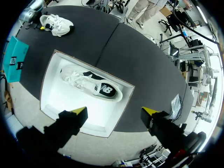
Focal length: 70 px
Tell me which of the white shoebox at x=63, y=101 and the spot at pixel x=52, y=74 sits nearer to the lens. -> The spot at pixel x=52, y=74.
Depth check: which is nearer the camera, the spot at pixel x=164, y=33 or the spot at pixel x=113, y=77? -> The spot at pixel x=113, y=77.
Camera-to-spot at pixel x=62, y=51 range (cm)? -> 29.8cm.
